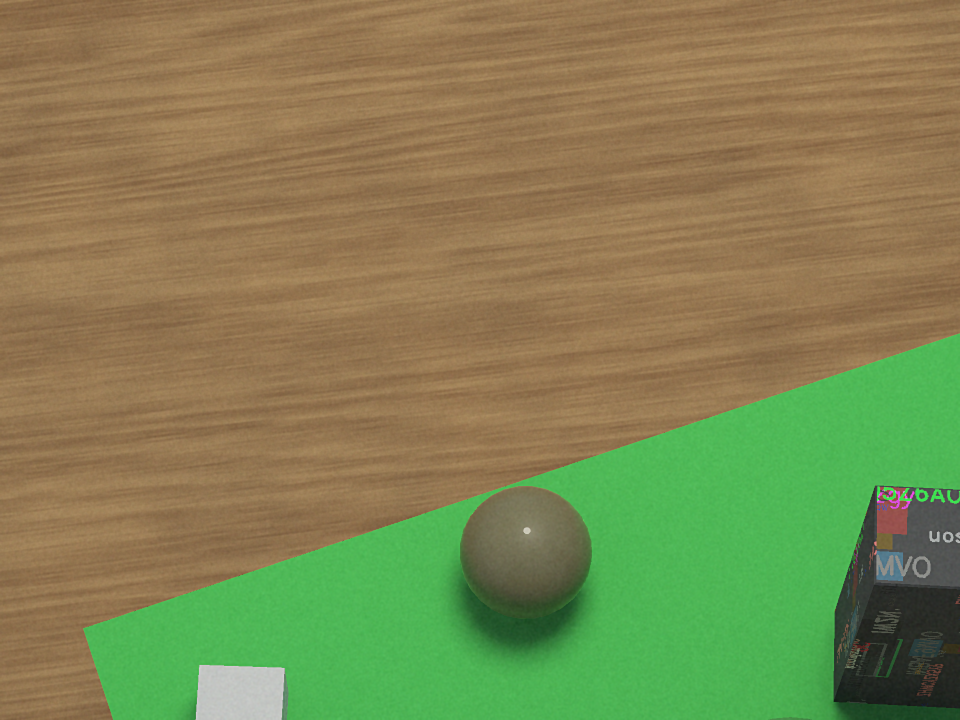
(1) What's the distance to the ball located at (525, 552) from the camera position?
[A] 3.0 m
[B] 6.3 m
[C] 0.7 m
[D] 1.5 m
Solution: D
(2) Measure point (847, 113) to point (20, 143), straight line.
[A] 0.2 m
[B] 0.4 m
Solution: B
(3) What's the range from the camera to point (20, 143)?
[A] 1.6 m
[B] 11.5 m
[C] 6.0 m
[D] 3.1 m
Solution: A
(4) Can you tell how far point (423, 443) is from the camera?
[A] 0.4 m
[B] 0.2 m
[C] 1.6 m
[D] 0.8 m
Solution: C
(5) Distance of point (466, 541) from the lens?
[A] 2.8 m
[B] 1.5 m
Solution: B
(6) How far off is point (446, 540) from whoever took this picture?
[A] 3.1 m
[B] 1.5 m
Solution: B
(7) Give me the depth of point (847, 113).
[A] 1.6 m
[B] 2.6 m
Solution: A
